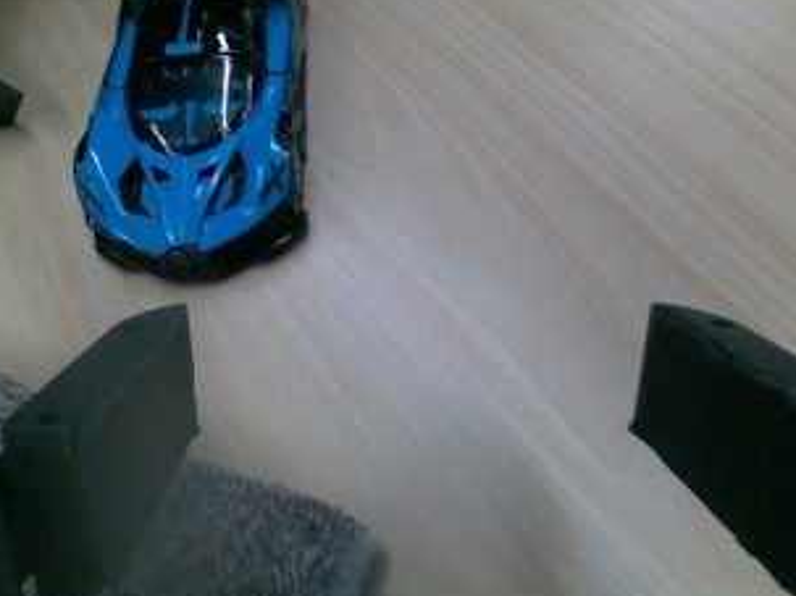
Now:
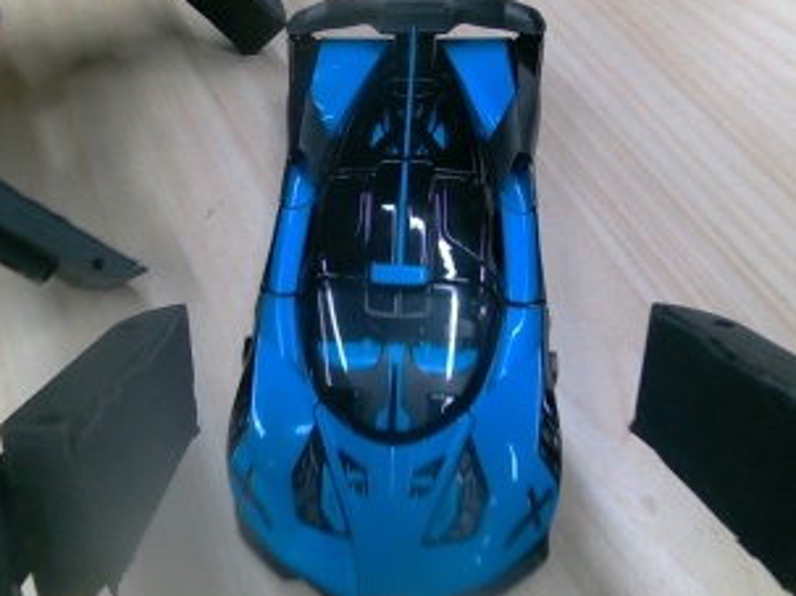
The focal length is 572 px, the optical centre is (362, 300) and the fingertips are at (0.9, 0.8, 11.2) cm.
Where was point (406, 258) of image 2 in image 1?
[188, 38]
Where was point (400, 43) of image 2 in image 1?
out of view
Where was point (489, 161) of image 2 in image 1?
out of view
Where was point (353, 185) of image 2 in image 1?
[162, 7]
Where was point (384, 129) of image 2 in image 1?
out of view
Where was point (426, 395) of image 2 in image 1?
[210, 126]
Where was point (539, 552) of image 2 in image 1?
[294, 221]
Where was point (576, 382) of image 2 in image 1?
[338, 140]
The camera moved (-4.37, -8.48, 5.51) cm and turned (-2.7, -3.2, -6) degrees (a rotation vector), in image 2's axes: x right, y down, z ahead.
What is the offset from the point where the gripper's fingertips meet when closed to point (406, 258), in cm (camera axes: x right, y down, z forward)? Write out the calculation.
Match in image 1: (188, 38)
Lens distortion: small
With the camera's turn undone = (188, 38) rotated by (2.7, 3.2, 6) degrees = (248, -7)
Shift in y = -7 - 258 = -265 px
Pixels from centre = -7 - 300 = -307 px
Depth = (focal length * move down - pixels from centre * move ahead) / shift = (572 * (-8.48) - (-307) * 5.51) / (-265) = (-4850.56 - (-1691.57)) / (-265) = -3158.99 / (-265) = 11.9 cm
Right of the camera = (x - centre x) * depth / focal length = (406 - 362) * 11.9 / 572 = 0.9 cm
Down from the camera = (y - centre y) * depth / focal length = (258 - 300) * 11.9 / 572 = -0.9 cm
Offset = (right, down, depth) - fingertips = (0.9, -0.9, 11.9) - (0.9, 0.8, 11.2) = (0.0, -1.7, 0.7) cm
Is that point where the fingertips would close? maybe
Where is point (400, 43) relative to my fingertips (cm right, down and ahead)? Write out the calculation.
Match in image 1: out of view, so can't triangulate
Estimated depth: about 14.5 cm
Right of the camera = (x - centre x) * depth / focal length = (400 - 362) * 14.5 / 572 = 1.0 cm
Down from the camera = (y - centre y) * depth / focal length = (43 - 300) * 14.5 / 572 = -6.5 cm
Offset = (right, down, depth) - fingertips = (1.0, -6.5, 14.5) - (0.9, 0.8, 11.2) = (0.1, -7.3, 3.3) cm
Is that point where the fingertips would close? no
